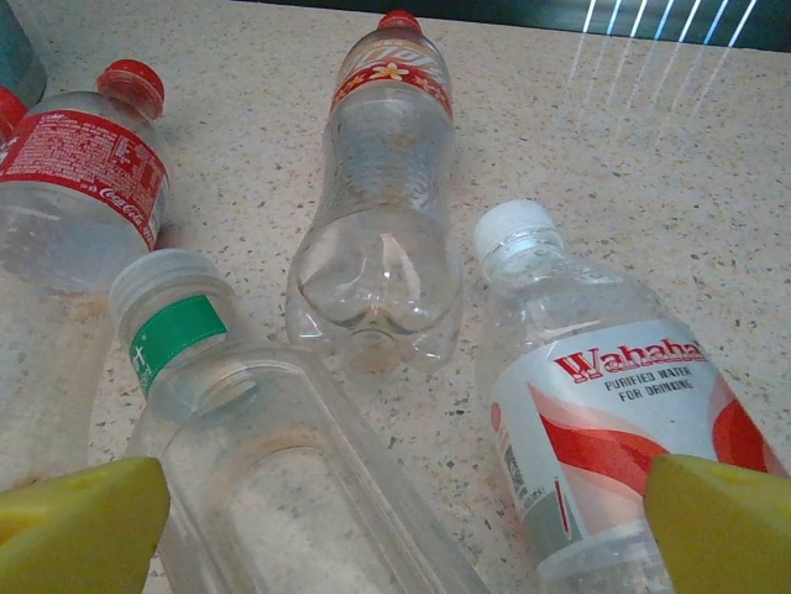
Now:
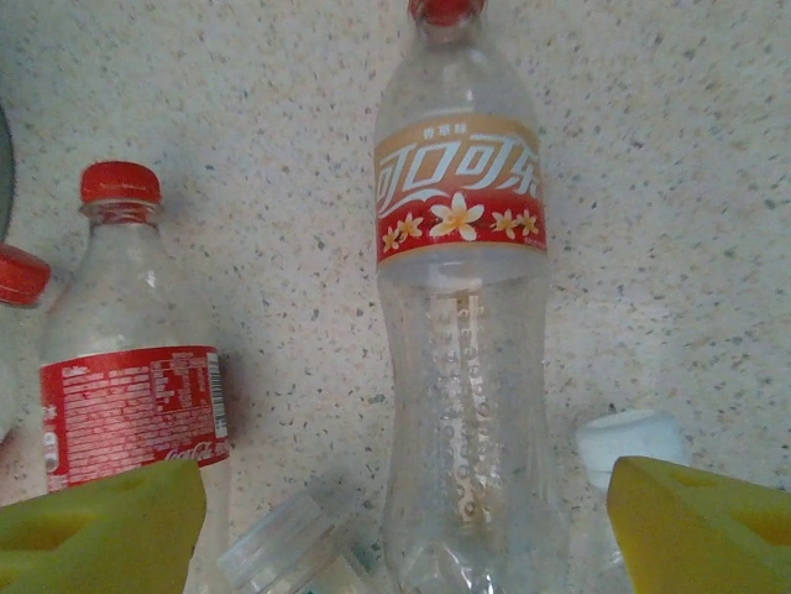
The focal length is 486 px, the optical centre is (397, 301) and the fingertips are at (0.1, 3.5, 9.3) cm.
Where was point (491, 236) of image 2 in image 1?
[412, 83]
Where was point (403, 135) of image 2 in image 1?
[360, 49]
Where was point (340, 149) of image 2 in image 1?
[308, 123]
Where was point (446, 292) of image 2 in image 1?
[376, 103]
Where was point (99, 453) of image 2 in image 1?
[46, 159]
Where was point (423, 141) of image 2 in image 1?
[373, 48]
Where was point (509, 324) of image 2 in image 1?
[422, 129]
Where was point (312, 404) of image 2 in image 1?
[239, 260]
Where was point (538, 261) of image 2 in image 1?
[443, 114]
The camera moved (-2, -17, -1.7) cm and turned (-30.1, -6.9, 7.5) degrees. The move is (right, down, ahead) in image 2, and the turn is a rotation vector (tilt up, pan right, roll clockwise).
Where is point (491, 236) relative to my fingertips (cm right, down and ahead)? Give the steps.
Same point in image 1: (412, 83)
Lens distortion: small
Corrected for the turn = (412, 83) rotated by (30.1, 6.9, -7.5) degrees = (429, -385)
Shift in y = -385 - 236 = -621 px
Pixels from centre = -385 - 301 = -686 px
Depth = (focal length * move down - pixels from centre * move ahead) / shift = (486 * (-17) - (-686) * (-1.7)) / (-621) = (-8262 - 1166.2) / (-621) = -9428.2 / (-621) = 15.2 cm
Right of the camera = (x - centre x) * depth / focal length = (491 - 397) * 15.2 / 486 = 2.9 cm
Down from the camera = (y - centre y) * depth / focal length = (236 - 301) * 15.2 / 486 = -2.0 cm
Offset = (right, down, depth) - fingertips = (2.9, -2.0, 15.2) - (0.1, 3.5, 9.3) = (2.8, -5.5, 5.9) cm
If I closed now, would that point be between the fingertips? no
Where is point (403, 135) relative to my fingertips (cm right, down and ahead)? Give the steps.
Same point in image 1: (360, 49)
Lens distortion: small
Corrected for the turn = (360, 49) rotated by (30.1, 6.9, -7.5) degrees = (338, -445)
Shift in y = -445 - 135 = -580 px
Pixels from centre = -445 - 301 = -746 px
Depth = (focal length * move down - pixels from centre * move ahead) / shift = (486 * (-17) - (-746) * (-1.7)) / (-580) = (-8262 - 1268.2) / (-580) = -9530.2 / (-580) = 16.4 cm
Right of the camera = (x - centre x) * depth / focal length = (403 - 397) * 16.4 / 486 = 0.2 cm
Down from the camera = (y - centre y) * depth / focal length = (135 - 301) * 16.4 / 486 = -5.6 cm
Offset = (right, down, depth) - fingertips = (0.2, -5.6, 16.4) - (0.1, 3.5, 9.3) = (0.1, -9.1, 7.1) cm
If I closed now, would that point be between the fingertips? no
